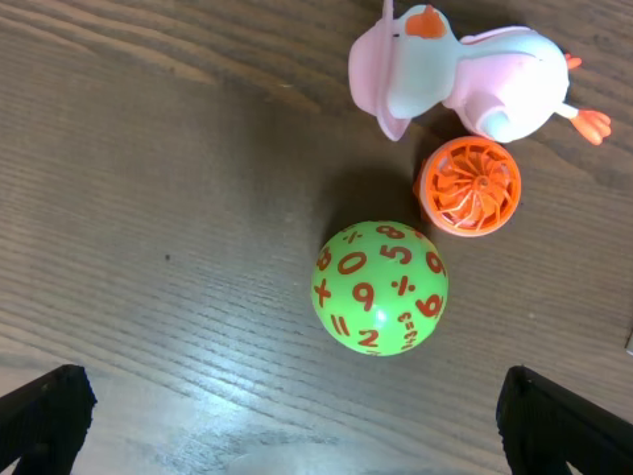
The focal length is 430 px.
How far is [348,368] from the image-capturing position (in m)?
0.251

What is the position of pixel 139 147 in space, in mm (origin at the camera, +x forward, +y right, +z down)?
(240, -103, -52)

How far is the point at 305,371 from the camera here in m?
0.250

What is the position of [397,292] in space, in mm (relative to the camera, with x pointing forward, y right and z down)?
(184, 34, 23)

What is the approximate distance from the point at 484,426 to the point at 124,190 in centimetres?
25.1

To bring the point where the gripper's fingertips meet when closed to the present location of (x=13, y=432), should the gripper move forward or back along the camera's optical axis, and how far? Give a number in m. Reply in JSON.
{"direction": "back", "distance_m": 0.026}

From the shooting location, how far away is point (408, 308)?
7.31 inches

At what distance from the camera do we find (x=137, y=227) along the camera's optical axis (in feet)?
0.794

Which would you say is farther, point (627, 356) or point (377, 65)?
point (627, 356)

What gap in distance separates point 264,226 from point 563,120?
0.181 metres

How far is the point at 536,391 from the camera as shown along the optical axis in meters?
0.087

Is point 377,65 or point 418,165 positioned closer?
point 377,65

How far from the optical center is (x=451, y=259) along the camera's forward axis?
0.252 m

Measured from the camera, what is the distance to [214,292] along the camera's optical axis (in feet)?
0.806

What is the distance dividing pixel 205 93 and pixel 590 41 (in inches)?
8.67

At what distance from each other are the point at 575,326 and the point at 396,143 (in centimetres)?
14.8

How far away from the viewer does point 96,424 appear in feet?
0.803

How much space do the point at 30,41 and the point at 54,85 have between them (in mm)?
29

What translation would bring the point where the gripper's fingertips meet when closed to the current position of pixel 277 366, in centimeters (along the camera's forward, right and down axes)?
(15.4, -1.5, 4.1)

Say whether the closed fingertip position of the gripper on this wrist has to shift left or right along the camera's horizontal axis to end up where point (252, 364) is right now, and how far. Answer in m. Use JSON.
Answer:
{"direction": "left", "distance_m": 0.030}

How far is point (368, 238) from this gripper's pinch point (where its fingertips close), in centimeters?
11.1

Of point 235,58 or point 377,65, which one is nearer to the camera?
point 377,65

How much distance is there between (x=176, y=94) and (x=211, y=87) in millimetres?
21

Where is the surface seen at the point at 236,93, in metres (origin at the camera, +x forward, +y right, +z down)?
(0.242, -0.046, -0.083)

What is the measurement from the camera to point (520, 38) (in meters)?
0.205
